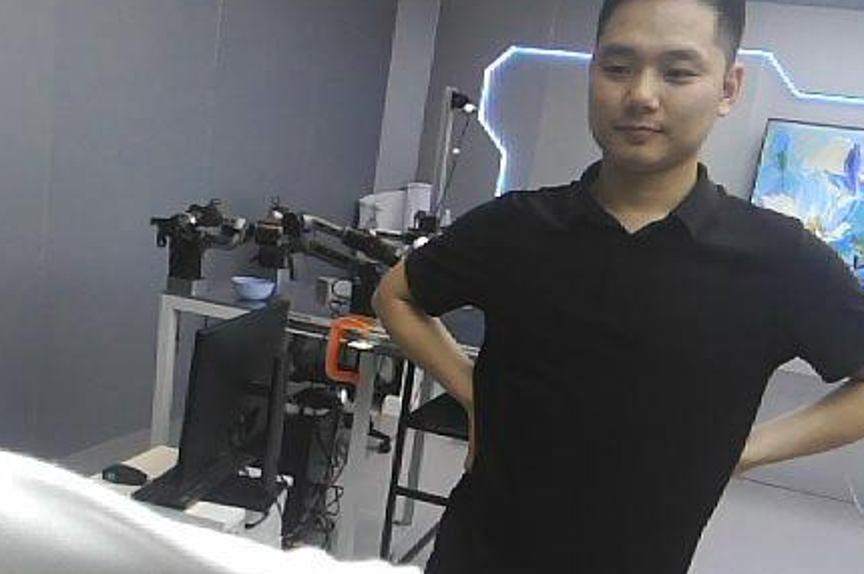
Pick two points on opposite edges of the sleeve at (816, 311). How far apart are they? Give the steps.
True size ≈ 7.9 cm
Edge pixels: (789, 337), (855, 276)
Size in the image = √((855 - 789)² + (337 - 276)²) = 90 px
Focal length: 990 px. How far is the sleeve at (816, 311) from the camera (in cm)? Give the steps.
Depth = focal length × true size / size in the image = 990 × 7.9 / 90 = 86.9 cm
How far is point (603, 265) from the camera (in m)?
0.948
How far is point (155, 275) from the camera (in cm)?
290.7
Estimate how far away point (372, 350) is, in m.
2.119
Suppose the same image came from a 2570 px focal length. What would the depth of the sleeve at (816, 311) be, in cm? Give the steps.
Depth = focal length × true size / size in the image = 2570 × 7.9 / 90 = 225.6 cm
